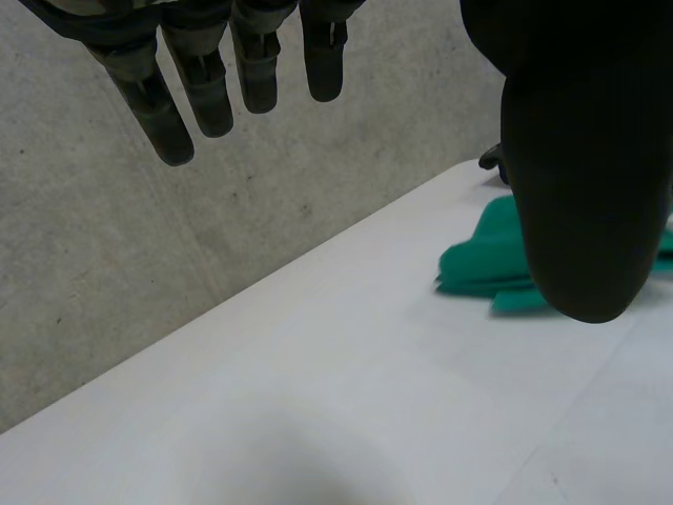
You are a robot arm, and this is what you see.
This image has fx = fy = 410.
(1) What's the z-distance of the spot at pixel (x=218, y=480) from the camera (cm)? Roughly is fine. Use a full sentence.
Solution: Looking through the camera, the spot at pixel (x=218, y=480) is about 33 cm away.
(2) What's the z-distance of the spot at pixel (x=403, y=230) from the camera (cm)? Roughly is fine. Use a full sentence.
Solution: Looking through the camera, the spot at pixel (x=403, y=230) is about 69 cm away.
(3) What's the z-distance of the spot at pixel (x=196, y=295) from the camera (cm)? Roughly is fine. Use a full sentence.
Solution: Looking through the camera, the spot at pixel (x=196, y=295) is about 67 cm away.
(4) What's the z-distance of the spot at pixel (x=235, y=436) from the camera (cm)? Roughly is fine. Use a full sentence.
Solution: Looking through the camera, the spot at pixel (x=235, y=436) is about 37 cm away.
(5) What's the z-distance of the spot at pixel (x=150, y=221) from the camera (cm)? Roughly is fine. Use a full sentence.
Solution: Looking through the camera, the spot at pixel (x=150, y=221) is about 62 cm away.
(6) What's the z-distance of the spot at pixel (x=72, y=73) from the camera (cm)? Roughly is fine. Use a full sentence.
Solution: Looking through the camera, the spot at pixel (x=72, y=73) is about 55 cm away.
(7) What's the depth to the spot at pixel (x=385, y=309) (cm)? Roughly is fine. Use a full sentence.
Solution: The distance between the lens and the spot at pixel (x=385, y=309) is 47 cm.
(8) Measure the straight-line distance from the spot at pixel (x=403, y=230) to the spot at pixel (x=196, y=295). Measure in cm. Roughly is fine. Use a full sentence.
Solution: Taking depth into account, the spot at pixel (x=403, y=230) and the spot at pixel (x=196, y=295) are 36 cm apart.
